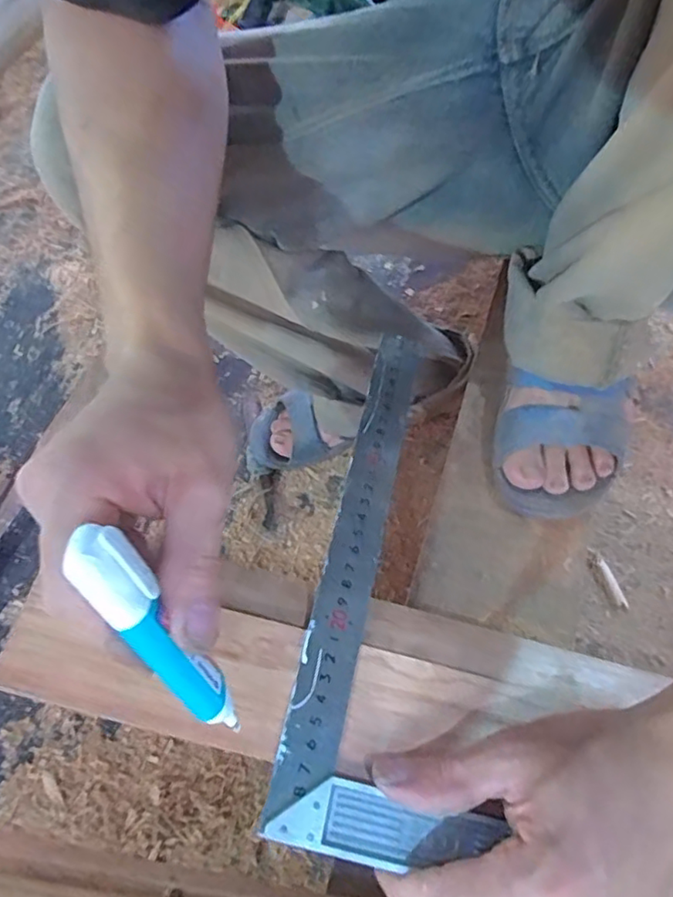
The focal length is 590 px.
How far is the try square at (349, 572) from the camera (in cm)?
33.1
